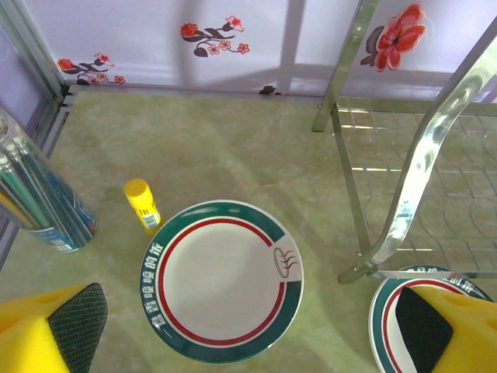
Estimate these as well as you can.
Should the end effector go left or right so it's aligned with the green-rimmed plate at 221,279? Reply in plain English.
Horizontally, the green-rimmed plate at 221,279 is offset from the gripper to the left.
Hey, is the yellow glue stick at 137,190 within 40 cm of your fingertips right now? (Y/N)
Y
how far ahead along the gripper direction is the dish rack at 420,166
Reply in plain English.
Counting only the direction the gripper points, the dish rack at 420,166 is ahead of the jaw tips by 15.8 cm.
is the dish rack at 420,166 on the gripper's right side
(Y/N)
Y
How far is it, along the gripper's heading, from the fingertips to the green-rimmed plate at 221,279? Reply in plain English.
The axial distance from the jaws to the green-rimmed plate at 221,279 is 21.2 cm.
